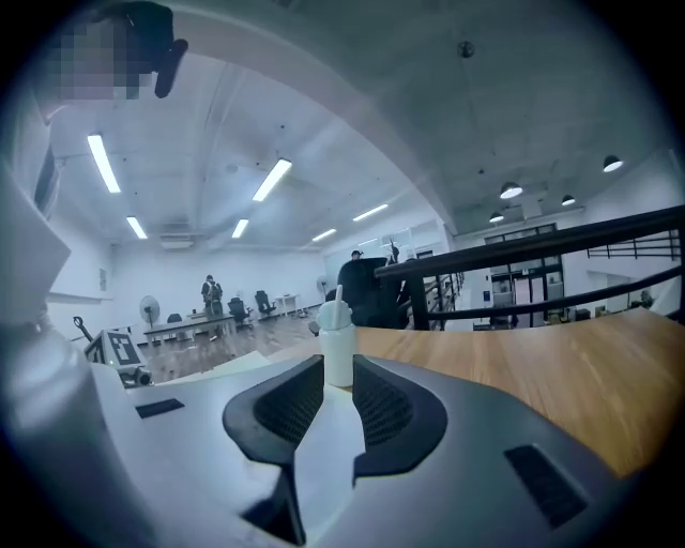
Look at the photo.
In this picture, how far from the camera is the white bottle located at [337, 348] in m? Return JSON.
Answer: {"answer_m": 0.30}
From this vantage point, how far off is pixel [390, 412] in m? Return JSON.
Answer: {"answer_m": 0.06}
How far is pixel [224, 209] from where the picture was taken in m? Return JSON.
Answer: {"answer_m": 3.31}
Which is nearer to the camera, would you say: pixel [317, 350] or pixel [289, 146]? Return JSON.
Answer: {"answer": "pixel [317, 350]"}
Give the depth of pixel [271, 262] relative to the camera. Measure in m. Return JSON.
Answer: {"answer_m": 5.73}
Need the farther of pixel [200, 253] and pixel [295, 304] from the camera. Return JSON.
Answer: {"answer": "pixel [295, 304]"}
